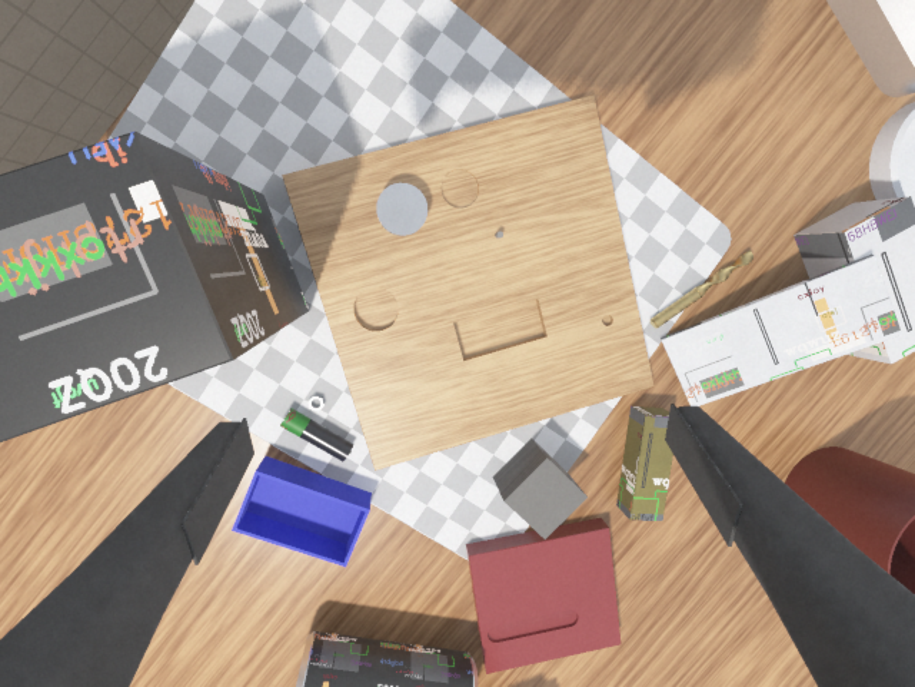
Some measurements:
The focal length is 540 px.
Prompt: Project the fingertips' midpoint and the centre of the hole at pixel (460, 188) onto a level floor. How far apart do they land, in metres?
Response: 0.09 m.

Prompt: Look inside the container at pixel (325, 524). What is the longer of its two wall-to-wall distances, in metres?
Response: 0.07 m.

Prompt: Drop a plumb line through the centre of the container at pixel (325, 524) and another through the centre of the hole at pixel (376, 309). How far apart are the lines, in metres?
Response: 0.15 m.

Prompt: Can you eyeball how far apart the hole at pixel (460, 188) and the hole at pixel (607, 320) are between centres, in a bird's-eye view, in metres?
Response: 0.14 m.

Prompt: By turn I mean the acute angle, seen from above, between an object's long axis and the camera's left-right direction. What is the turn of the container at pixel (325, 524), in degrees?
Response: 23°.

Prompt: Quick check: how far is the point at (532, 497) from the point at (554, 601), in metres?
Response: 0.10 m.

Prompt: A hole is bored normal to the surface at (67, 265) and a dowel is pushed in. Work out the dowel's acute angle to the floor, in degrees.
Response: 90°.

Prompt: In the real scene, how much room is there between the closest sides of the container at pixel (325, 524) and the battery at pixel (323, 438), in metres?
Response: 0.02 m.

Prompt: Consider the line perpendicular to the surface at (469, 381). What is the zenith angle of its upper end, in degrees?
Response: 0°.

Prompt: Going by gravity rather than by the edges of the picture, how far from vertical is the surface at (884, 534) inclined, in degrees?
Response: 1°.

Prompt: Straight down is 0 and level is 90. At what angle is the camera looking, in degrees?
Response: 11°.

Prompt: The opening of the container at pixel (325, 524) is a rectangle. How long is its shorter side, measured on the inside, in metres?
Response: 0.04 m.

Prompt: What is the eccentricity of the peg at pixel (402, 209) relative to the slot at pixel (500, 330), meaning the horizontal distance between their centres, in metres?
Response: 0.10 m.

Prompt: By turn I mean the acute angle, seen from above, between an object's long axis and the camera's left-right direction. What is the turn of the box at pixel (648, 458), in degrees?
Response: 85°.

